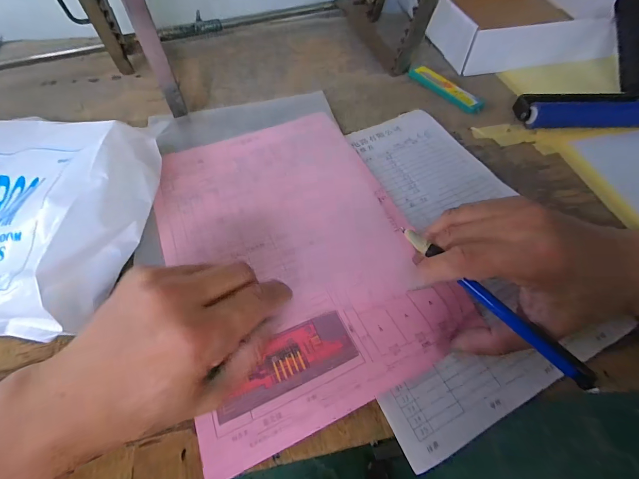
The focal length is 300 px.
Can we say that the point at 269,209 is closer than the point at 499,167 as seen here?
Yes

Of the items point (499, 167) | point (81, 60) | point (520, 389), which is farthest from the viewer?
point (81, 60)

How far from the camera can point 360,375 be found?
7.88 inches

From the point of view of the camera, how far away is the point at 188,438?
18.7 centimetres

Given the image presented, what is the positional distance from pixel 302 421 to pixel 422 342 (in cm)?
9.5

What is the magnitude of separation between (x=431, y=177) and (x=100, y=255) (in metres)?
0.30

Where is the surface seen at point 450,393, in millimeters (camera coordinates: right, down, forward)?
(87, 102, 201)

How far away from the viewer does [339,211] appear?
27.6 centimetres

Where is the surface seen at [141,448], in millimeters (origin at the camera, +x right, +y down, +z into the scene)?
(-108, 127, 185)

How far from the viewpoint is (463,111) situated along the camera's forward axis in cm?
37.2

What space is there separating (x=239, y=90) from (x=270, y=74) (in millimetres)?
56

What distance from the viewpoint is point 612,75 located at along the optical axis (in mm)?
400

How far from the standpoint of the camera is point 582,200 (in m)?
0.29

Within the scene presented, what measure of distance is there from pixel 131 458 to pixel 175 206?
198 mm

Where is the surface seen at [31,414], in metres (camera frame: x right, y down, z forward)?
(-0.136, 0.082, 0.142)

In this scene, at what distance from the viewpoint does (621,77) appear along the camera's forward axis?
0.39 metres

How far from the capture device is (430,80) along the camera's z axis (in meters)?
0.41

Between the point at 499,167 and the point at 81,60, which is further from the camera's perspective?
the point at 81,60

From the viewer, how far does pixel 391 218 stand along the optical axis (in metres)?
0.28

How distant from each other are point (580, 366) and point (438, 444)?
9.4 centimetres

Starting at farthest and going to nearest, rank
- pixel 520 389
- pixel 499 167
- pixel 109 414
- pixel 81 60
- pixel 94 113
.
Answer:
pixel 81 60 → pixel 94 113 → pixel 499 167 → pixel 520 389 → pixel 109 414

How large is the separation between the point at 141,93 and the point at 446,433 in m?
0.48

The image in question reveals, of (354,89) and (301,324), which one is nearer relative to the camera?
(301,324)
